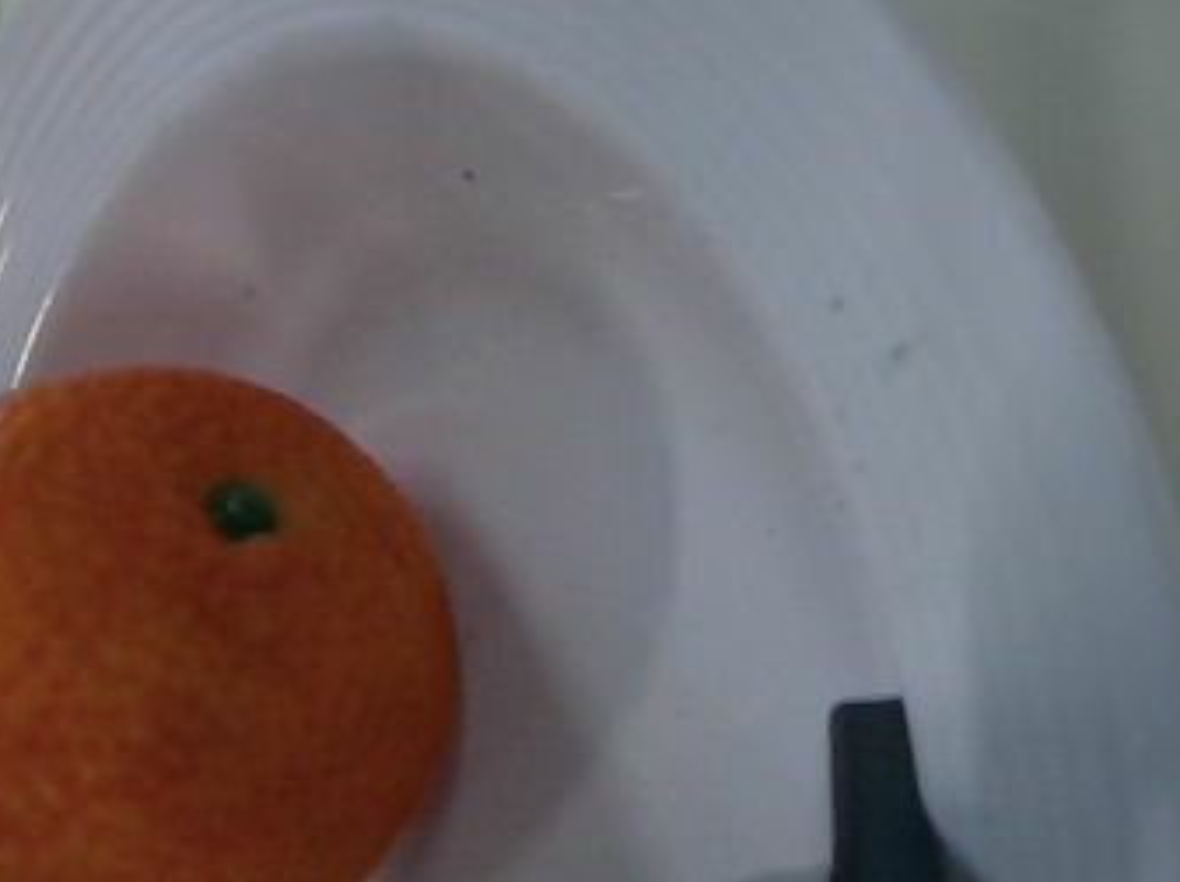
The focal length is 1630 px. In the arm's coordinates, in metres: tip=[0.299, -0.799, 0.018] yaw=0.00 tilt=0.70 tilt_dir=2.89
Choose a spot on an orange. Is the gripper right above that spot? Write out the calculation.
Orange: at (103, 701)
Going straight down, the gripper lands at: (1020, 773)
Gap right in the image ≈ -0.068 m
Gap up in the image ≈ 0.011 m
Image right, in the arm's axes = (cos(yaw), sin(yaw)) = (cos(0.00), sin(0.00)) = (1.000, 0.000)
Image up, in the arm's axes = (-sin(yaw), cos(yaw)) = (0.000, 1.000)
Move = gap right × image right + gap up × image up = -0.068 × (1.000, 0.000) + 0.011 × (0.000, 1.000) = (-0.068, 0.011) m
New position = tip + move = (0.299, -0.799) + (-0.068, 0.011) = (0.231, -0.788) m
Distance to move = √((-0.068)² + 0.011²) = 0.069 m
Lined up (within 0.02 m)? 0.069 ≥ 0.02, so no
